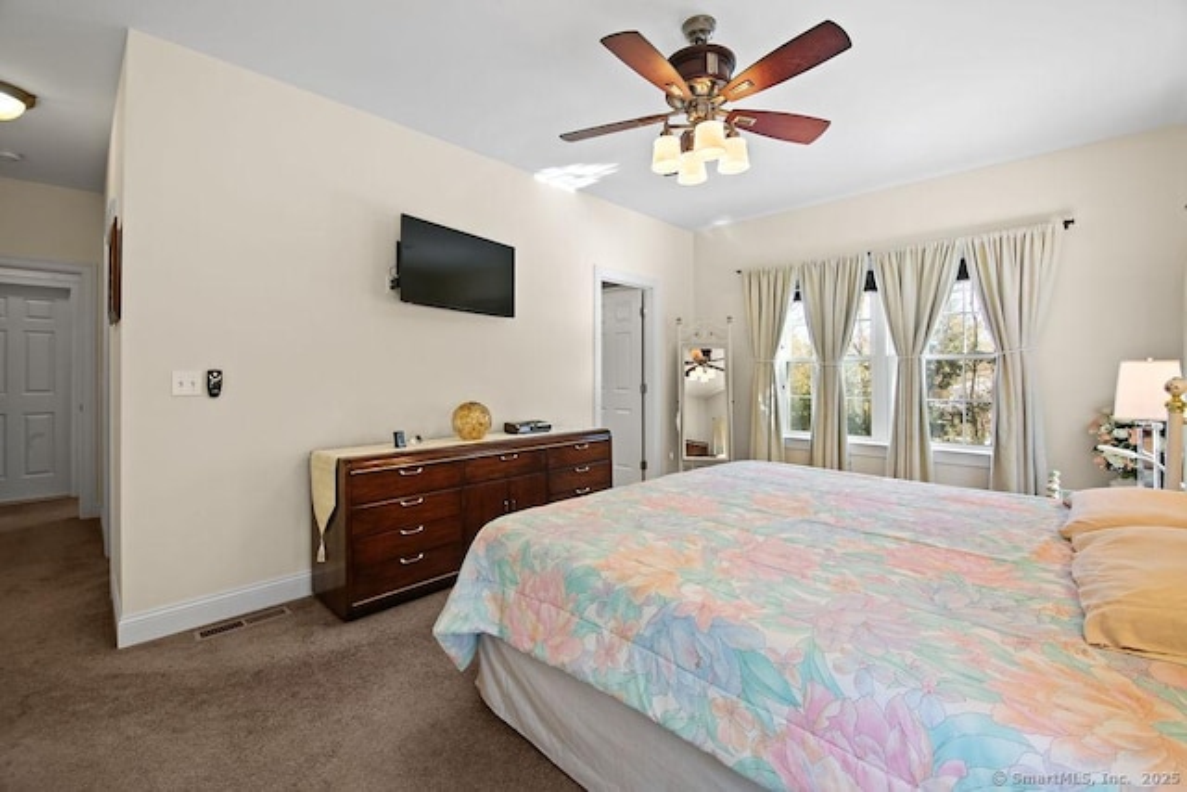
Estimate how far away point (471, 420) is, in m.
3.324
